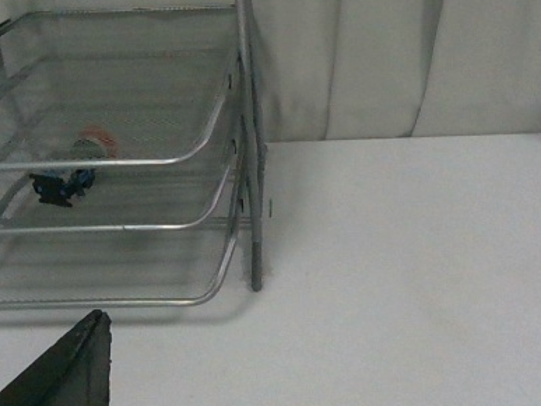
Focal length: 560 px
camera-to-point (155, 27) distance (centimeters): 64.2
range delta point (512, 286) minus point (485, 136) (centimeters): -23.7
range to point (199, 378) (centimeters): 41.8
